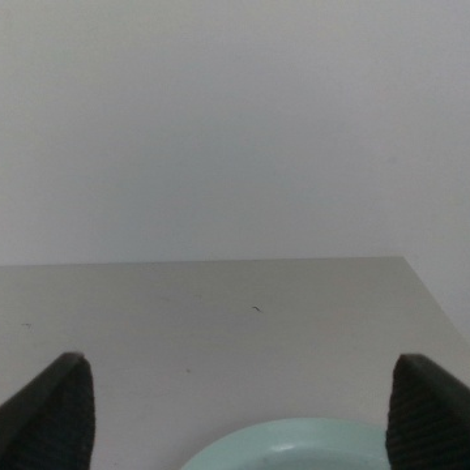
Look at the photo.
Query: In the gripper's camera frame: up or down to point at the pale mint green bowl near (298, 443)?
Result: down
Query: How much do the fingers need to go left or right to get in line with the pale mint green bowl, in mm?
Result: right: 45 millimeters
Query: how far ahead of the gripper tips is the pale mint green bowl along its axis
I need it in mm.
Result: ~200 millimeters
